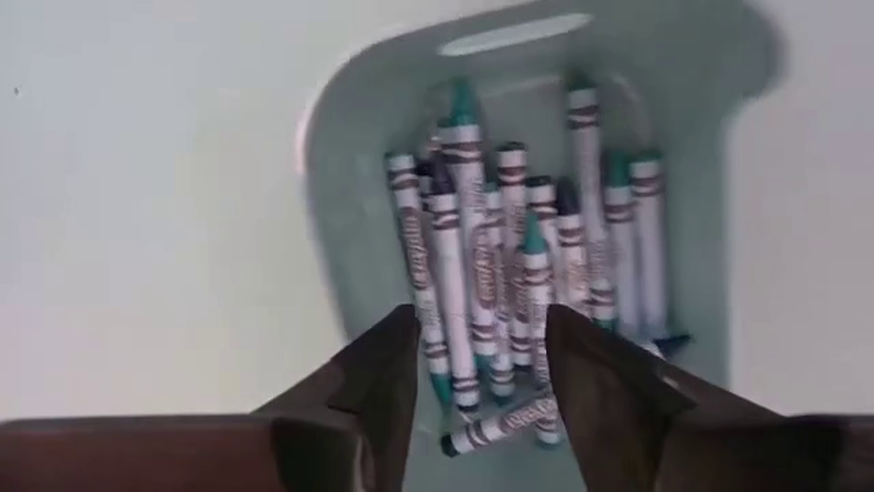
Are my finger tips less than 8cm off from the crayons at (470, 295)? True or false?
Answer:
true
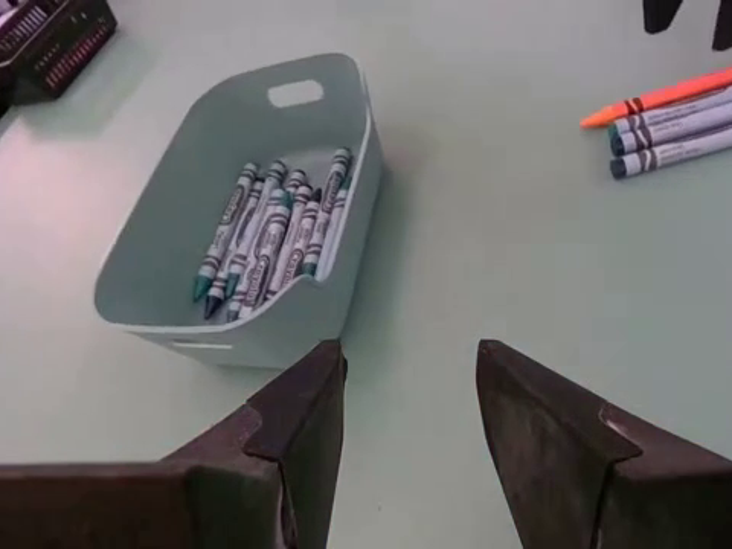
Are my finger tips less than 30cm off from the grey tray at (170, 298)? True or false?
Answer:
true
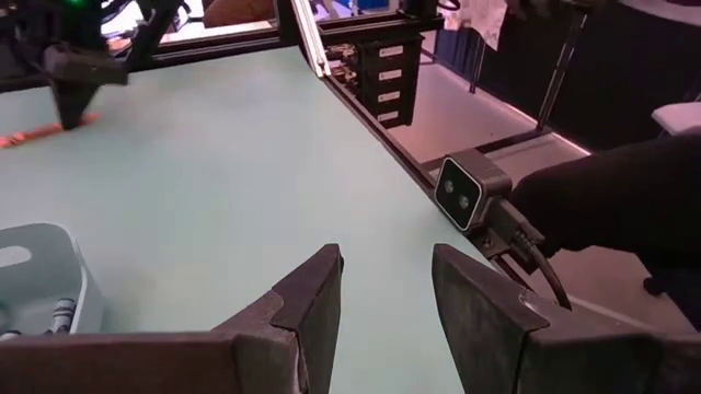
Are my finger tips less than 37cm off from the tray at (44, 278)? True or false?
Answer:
true
